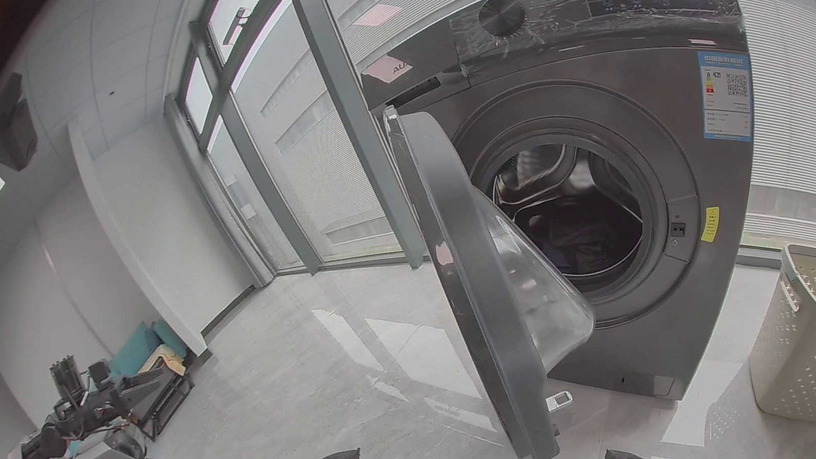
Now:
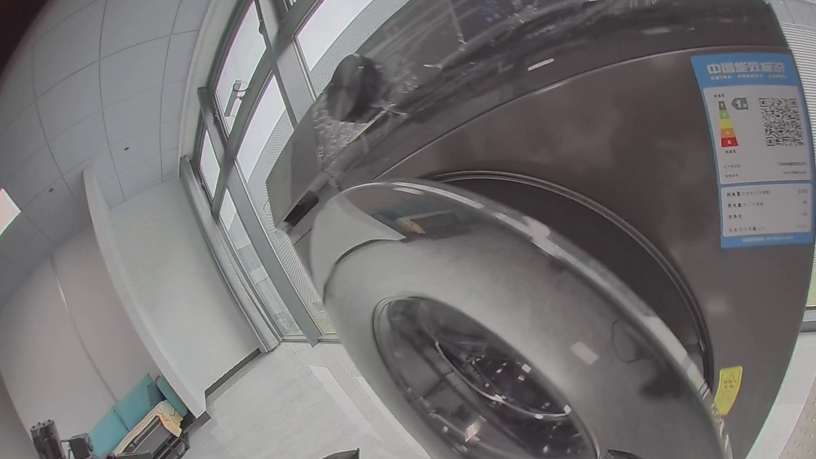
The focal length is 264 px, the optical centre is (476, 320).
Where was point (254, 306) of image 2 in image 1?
[247, 241]
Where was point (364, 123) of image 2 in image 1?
[510, 40]
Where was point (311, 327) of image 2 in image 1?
[311, 255]
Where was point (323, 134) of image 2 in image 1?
[462, 38]
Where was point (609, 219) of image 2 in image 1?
[650, 118]
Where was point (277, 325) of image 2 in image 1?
[270, 259]
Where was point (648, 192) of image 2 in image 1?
[670, 107]
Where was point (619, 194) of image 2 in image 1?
[657, 106]
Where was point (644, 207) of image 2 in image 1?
[668, 114]
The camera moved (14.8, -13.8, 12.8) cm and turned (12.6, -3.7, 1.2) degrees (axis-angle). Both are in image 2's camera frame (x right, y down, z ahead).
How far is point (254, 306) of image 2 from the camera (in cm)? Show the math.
Same point in image 1: (247, 241)
Lens distortion: too large to triangulate
Depth by eye ≈ 271.9 cm
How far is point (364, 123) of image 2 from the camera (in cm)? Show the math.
Same point in image 1: (510, 40)
Lens distortion: too large to triangulate
Depth by eye ≈ 17.8 cm
